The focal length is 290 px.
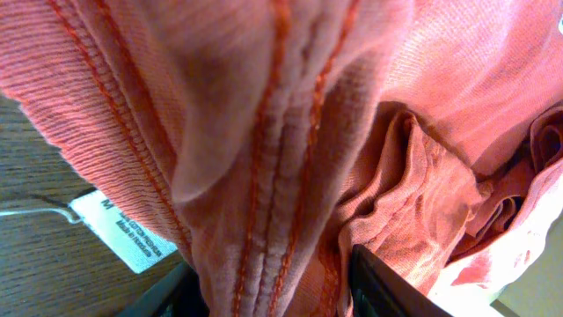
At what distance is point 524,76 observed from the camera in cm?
10.1

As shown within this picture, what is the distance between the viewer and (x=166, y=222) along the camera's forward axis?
0.241 ft

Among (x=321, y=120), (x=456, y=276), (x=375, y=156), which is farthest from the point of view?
(x=456, y=276)

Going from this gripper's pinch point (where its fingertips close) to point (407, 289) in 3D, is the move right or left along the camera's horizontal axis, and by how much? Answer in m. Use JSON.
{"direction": "right", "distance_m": 0.029}

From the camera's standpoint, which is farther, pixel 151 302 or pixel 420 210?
pixel 420 210

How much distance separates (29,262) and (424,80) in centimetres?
11.5

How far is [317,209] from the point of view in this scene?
0.216ft

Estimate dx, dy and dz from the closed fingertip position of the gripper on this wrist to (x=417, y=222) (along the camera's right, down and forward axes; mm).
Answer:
(49, -11, 7)

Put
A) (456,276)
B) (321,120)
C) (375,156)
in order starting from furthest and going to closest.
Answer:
(456,276) → (375,156) → (321,120)

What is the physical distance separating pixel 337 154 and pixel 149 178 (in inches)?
1.74

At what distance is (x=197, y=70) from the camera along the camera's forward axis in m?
0.055

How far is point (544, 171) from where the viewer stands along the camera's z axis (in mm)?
147

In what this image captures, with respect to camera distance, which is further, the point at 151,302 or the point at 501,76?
the point at 501,76

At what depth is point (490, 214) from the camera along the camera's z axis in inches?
6.63

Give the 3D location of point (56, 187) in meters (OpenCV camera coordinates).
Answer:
(-0.050, 0.006, 0.062)

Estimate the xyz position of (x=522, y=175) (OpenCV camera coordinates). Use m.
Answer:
(0.138, 0.010, 0.163)

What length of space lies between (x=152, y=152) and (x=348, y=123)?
4.5cm

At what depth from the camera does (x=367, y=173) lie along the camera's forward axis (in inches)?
3.48

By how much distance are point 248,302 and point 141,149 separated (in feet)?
0.146

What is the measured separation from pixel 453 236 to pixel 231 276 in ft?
0.375

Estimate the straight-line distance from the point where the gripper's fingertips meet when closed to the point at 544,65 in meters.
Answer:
0.118

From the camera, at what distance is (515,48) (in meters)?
0.092

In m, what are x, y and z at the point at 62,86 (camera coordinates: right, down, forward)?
(-0.042, -0.014, 0.054)

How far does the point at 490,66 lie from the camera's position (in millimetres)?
92

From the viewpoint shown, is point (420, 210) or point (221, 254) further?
point (420, 210)

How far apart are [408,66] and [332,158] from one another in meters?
0.037

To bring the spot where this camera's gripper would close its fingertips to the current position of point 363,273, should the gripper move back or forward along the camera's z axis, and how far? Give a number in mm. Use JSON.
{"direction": "back", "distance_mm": 17}
